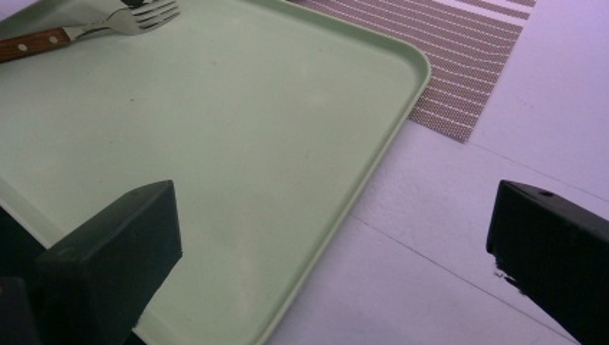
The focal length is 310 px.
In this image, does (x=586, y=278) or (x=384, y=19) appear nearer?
(x=586, y=278)

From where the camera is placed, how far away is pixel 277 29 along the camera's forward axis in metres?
0.286

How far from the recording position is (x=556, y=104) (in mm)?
231

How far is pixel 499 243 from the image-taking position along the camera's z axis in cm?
8.9

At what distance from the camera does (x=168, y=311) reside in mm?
167

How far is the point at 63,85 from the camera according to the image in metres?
0.265

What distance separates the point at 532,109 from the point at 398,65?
0.339 ft

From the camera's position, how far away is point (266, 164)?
0.213 m

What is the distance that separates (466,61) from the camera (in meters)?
0.258

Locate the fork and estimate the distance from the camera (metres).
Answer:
(108, 26), 0.300 metres

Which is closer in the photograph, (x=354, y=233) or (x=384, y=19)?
(x=354, y=233)

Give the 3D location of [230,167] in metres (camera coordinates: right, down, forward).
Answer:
(-0.050, -0.003, 0.213)

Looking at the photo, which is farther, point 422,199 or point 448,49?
point 448,49

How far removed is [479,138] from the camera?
219 mm

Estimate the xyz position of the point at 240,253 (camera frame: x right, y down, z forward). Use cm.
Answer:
(-3.7, 4.8, 18.2)

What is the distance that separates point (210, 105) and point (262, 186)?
0.281 feet

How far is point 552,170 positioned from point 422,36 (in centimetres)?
15.1

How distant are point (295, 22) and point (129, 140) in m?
0.177
